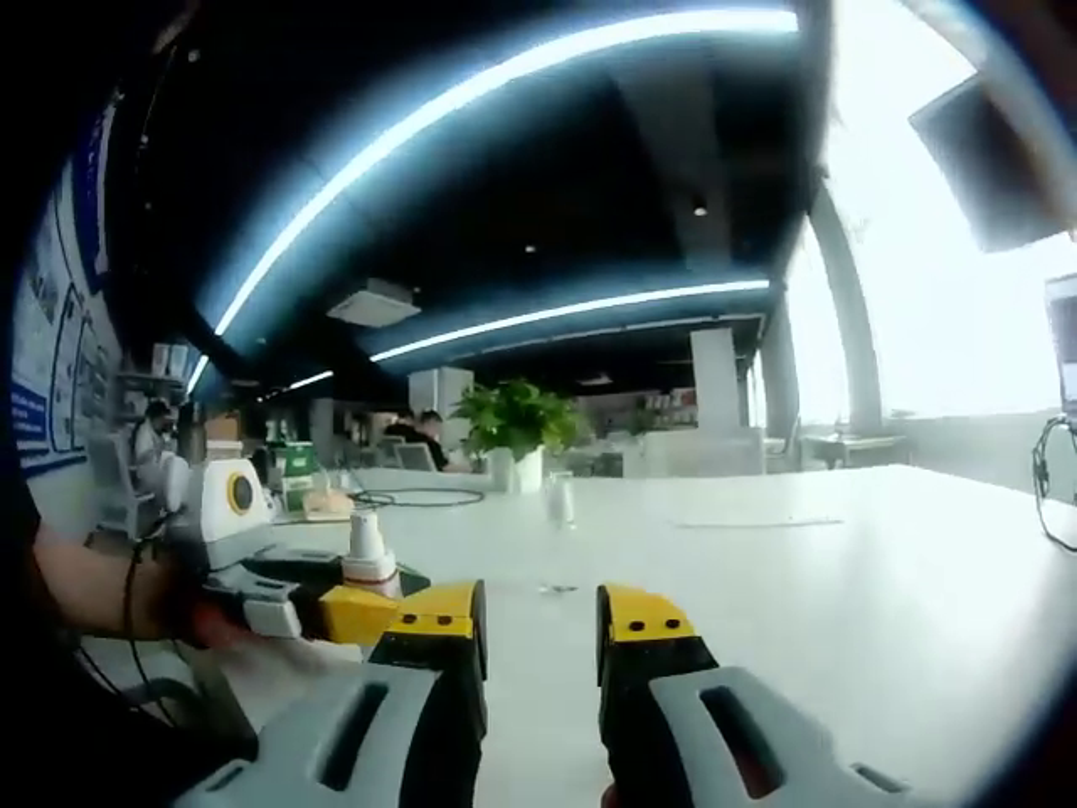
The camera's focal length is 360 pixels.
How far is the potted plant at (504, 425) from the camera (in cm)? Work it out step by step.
True size ~ 27.2 cm
Edges: (463, 396), (541, 451)
Size in pixels = sqrt((541 - 463)**2 + (451 - 396)**2) = 95 px
Distance from the camera = focal length * true size / size in pixels = 360 * 27.2 / 95 = 103.1 cm
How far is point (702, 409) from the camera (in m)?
4.864
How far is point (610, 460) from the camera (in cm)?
352.1
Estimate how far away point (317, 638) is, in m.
0.126
